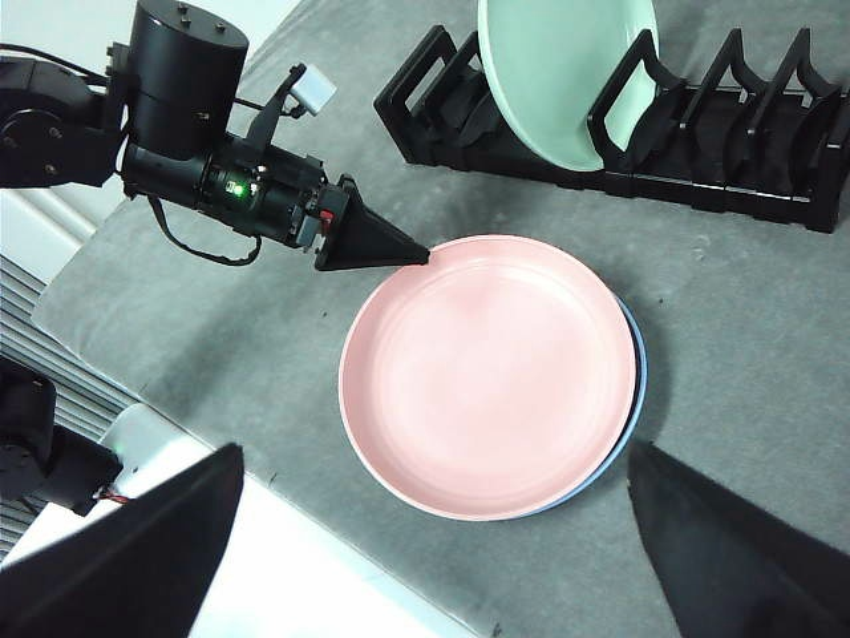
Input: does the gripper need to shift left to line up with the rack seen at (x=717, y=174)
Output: no
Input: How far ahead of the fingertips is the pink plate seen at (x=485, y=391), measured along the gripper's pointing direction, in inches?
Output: 11.2in
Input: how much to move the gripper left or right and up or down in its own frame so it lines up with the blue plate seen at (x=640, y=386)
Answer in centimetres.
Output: 13.1cm to the right, 10.8cm down
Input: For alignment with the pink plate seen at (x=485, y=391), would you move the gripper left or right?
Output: right
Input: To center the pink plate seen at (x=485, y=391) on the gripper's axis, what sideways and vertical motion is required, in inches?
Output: 1.4in to the right, 5.4in down
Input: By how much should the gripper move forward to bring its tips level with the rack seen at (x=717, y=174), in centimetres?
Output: 34.0cm
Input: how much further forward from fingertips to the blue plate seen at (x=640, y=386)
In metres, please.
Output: 0.237m
